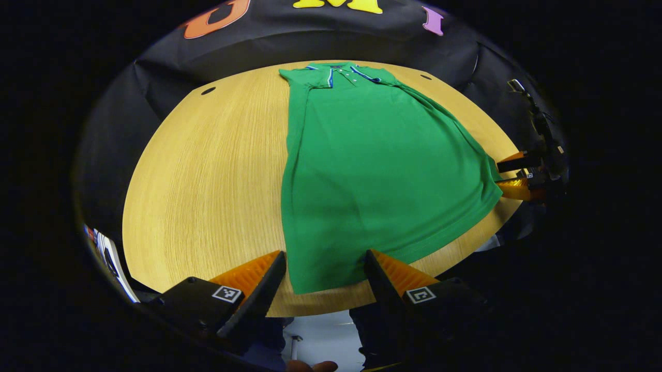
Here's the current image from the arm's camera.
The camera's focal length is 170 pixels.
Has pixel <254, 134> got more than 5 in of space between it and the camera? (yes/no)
Yes.
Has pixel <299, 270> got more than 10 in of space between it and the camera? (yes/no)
No.
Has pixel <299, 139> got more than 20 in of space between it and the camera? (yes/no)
No.
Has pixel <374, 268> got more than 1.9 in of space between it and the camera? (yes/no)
Yes.
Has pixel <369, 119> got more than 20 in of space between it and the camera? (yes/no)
No.
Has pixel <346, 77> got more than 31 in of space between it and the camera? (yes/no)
No.
